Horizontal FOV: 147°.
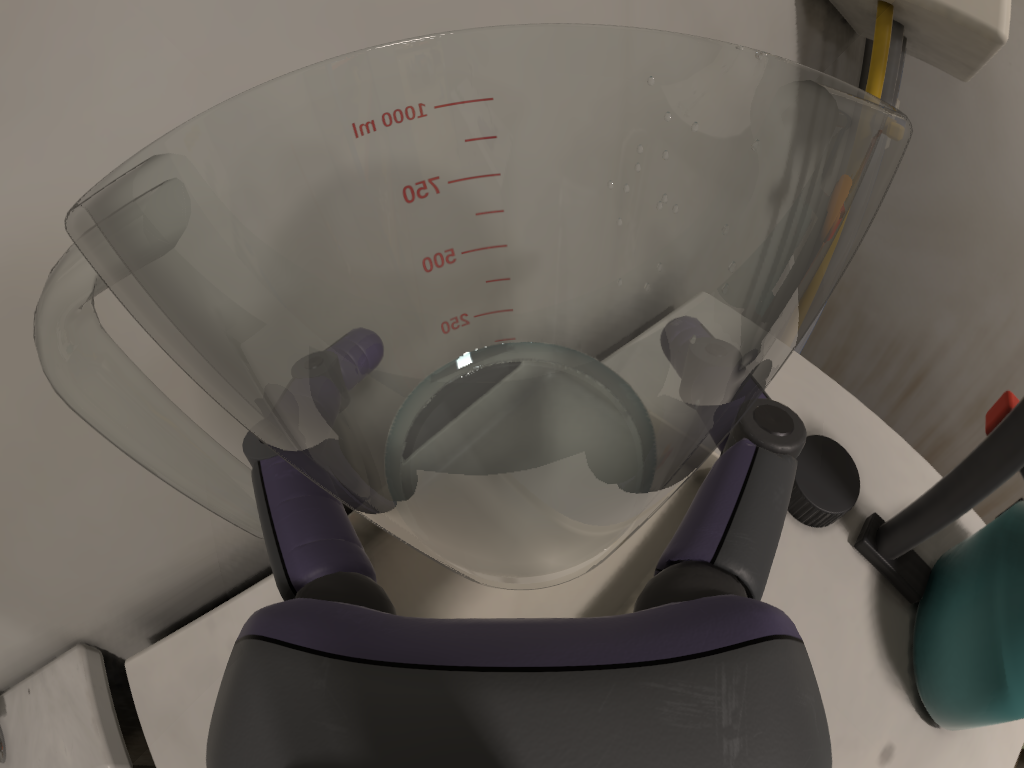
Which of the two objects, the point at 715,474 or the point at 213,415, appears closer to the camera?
the point at 715,474

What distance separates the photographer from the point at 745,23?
19.6 centimetres

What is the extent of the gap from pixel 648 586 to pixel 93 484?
0.244m

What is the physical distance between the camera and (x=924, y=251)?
52.5 centimetres

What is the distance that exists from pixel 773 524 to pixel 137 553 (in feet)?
1.003

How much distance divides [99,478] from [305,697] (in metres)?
0.207

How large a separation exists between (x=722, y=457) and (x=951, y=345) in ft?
3.747

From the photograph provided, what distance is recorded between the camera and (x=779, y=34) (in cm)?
22.6

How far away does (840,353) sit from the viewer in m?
0.867

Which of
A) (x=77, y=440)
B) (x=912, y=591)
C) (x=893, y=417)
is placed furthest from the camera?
(x=893, y=417)

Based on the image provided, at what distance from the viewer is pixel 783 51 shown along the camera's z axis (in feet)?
0.808

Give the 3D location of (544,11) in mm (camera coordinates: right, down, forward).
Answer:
(15, -177, 130)

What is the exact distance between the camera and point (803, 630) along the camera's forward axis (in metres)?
0.151

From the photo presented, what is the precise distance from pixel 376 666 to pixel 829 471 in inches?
10.51

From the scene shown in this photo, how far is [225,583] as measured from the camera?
0.217m

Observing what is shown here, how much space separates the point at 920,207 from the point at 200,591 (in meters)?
1.307

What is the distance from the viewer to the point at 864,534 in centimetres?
16.9

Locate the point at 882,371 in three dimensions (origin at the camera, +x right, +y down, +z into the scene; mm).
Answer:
(1023, -35, 760)

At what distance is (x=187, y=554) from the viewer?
0.594 ft

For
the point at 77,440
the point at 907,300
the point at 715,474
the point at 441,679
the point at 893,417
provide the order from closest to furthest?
the point at 441,679 → the point at 715,474 → the point at 77,440 → the point at 907,300 → the point at 893,417

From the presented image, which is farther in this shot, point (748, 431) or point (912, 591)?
point (912, 591)

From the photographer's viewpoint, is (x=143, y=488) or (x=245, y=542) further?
(x=245, y=542)

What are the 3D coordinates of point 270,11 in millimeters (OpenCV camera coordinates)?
(-83, -127, 74)
